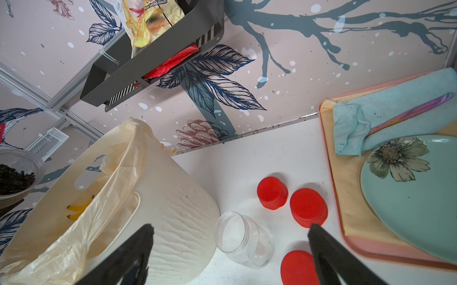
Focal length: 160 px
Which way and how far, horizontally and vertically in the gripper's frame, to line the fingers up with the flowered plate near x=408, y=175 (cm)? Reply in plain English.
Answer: In the end effector's frame, pointing the fingers straight at the flowered plate near x=408, y=175 calls for a shift of 31.8 centimeters right and 9.2 centimeters down.
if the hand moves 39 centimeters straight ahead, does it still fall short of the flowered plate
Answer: No
